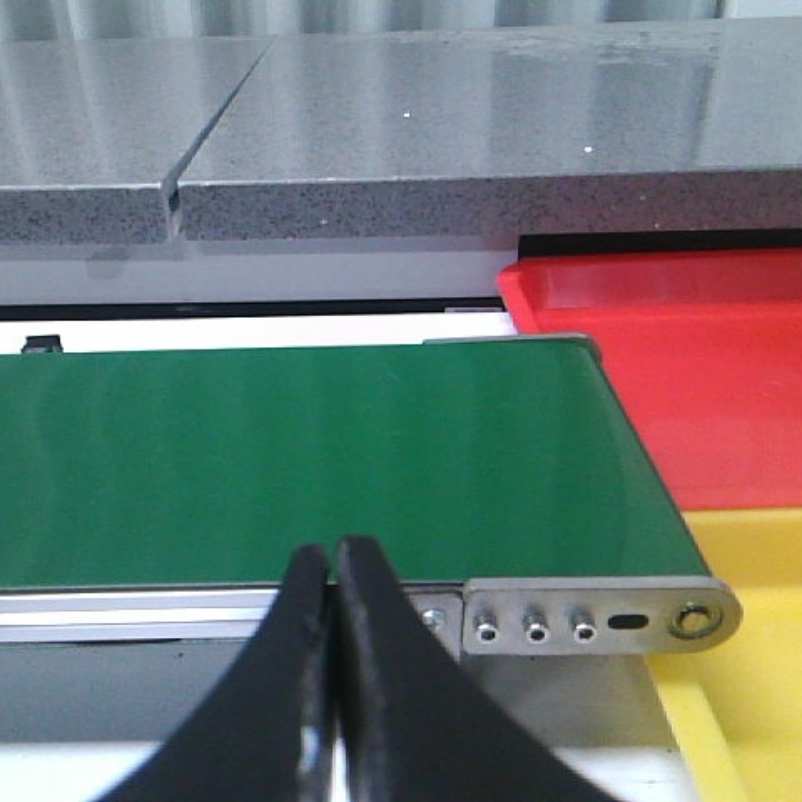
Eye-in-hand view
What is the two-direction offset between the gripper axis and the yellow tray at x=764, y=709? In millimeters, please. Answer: right: 146 millimeters, down: 134 millimeters
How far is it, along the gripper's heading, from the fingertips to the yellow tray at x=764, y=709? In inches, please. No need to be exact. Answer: 5 inches
